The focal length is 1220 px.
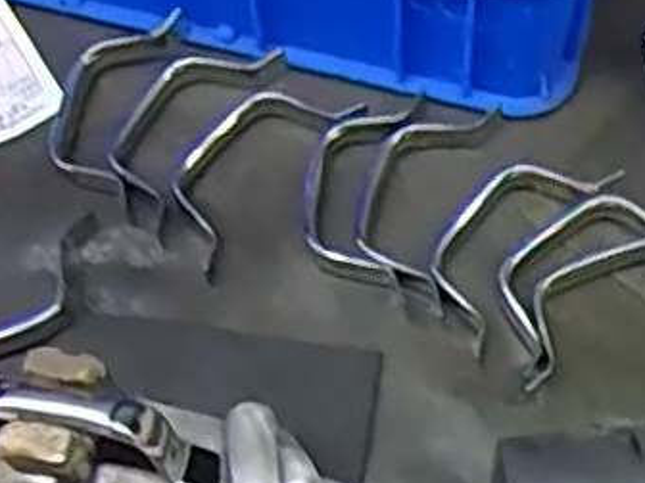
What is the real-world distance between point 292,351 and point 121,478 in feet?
0.408

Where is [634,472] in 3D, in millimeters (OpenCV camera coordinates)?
(128, 95, 496)

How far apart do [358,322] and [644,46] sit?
220 mm

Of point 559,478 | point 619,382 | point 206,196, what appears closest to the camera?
point 559,478

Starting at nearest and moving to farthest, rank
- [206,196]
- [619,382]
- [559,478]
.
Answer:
[559,478] → [619,382] → [206,196]

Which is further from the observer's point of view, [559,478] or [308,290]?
[308,290]

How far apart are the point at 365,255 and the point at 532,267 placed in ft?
0.275

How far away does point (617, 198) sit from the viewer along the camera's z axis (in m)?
0.613

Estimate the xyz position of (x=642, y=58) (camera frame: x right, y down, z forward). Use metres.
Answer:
(0.173, -0.099, 0.658)

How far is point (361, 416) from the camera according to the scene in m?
0.584

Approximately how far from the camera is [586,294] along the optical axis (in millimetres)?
605

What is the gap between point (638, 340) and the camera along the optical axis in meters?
0.586

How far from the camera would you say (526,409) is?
0.582 m

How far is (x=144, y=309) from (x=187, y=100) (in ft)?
0.417

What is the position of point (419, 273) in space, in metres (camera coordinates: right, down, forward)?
(0.048, 0.016, 0.605)

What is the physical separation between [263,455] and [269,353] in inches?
3.65

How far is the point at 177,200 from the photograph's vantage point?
638mm

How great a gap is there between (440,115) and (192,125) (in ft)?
0.436

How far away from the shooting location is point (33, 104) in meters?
0.674

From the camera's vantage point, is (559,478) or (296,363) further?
(296,363)

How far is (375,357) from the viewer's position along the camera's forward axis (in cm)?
59.7

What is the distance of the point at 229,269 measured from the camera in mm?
617

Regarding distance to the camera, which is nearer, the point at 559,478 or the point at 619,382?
the point at 559,478
